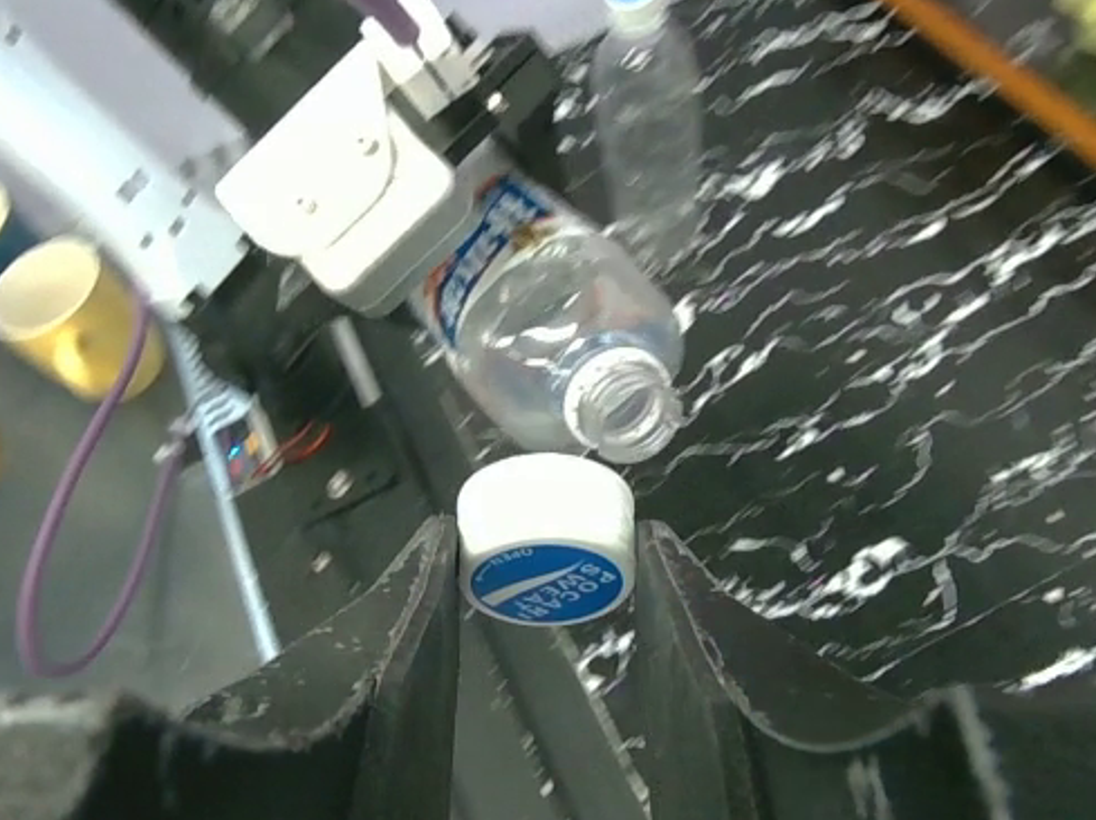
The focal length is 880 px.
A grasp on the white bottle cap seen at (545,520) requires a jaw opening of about 2.6 centimetres.
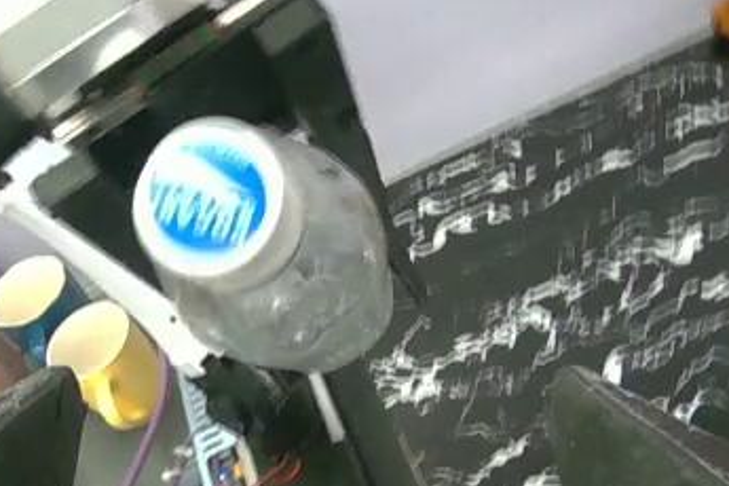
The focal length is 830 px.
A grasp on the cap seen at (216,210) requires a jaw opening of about 3.3 centimetres.
